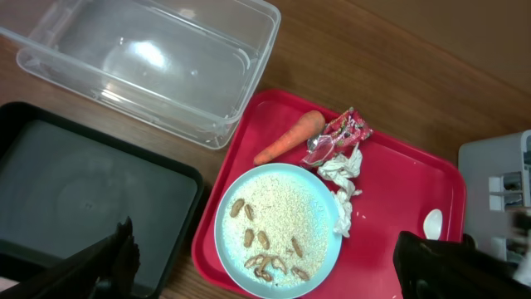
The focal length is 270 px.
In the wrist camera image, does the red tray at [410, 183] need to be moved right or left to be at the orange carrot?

left

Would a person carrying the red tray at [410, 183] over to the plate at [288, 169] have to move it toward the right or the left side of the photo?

left

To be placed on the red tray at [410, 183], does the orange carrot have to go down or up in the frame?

down

